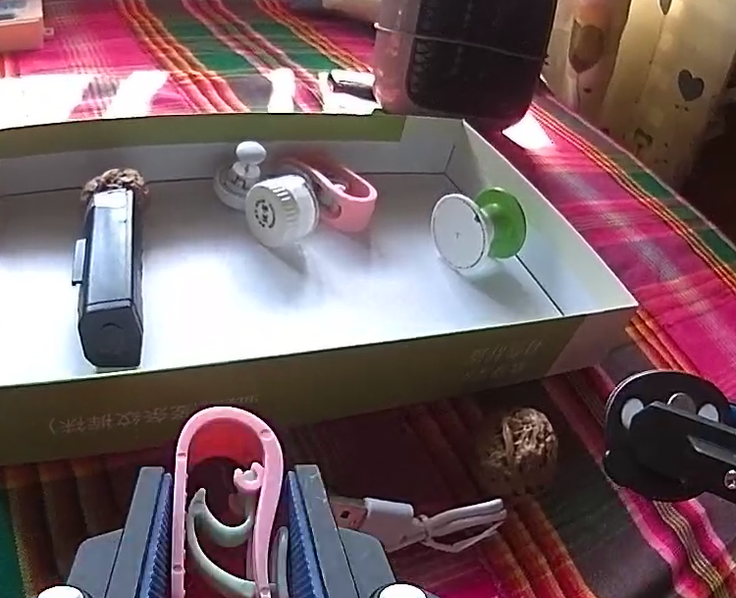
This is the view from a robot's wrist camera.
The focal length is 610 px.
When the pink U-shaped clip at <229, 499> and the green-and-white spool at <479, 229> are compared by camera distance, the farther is the green-and-white spool.
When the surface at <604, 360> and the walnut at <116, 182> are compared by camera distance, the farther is the surface at <604, 360>.
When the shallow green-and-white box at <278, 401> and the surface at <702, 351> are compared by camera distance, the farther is the surface at <702, 351>.
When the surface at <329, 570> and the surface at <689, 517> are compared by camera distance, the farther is the surface at <689, 517>.
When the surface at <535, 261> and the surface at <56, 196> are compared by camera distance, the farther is the surface at <535, 261>.
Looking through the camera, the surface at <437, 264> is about 27.6 centimeters away.
